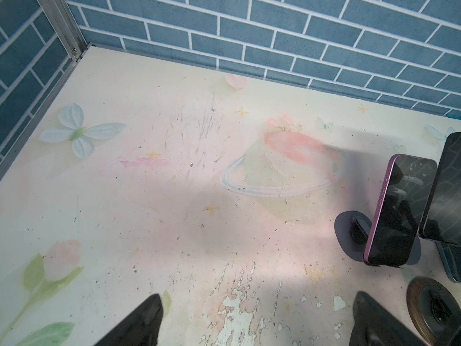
Q: Should someone behind the camera, looking the same way, grab the phone at <411, 171> with their left or right hand to avoid reaching across their body?
A: right
Q: If the column index for the phone at <411, 171> were accidentally copied from the white butterfly at <71, 131>, would it be too small or too large, with columns numbered left to right?
A: too small
Q: Judged from the camera's view, is the sentence 'the white butterfly at <71, 131> is not on the gripper's right' false or true?
A: true
